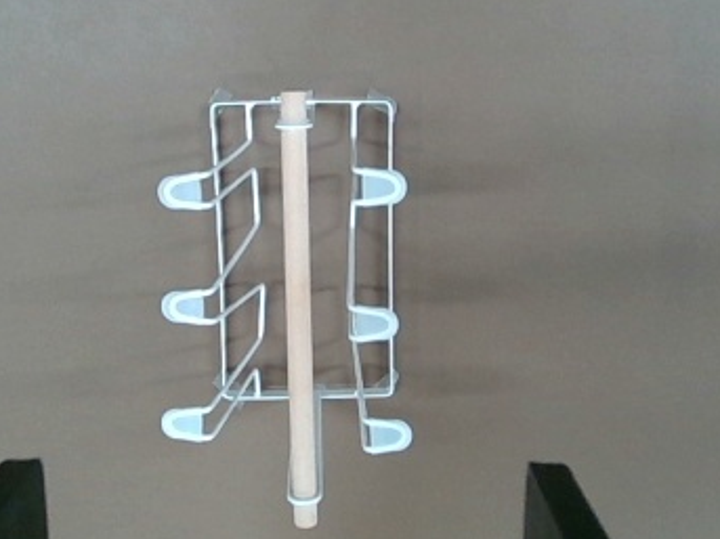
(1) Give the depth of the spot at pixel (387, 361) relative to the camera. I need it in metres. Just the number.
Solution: 0.642
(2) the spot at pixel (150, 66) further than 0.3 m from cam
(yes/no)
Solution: Yes.
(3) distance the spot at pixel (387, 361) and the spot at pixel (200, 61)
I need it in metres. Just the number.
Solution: 0.269
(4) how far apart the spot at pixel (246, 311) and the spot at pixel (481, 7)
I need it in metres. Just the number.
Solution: 0.287
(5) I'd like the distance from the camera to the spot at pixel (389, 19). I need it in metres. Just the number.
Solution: 0.579
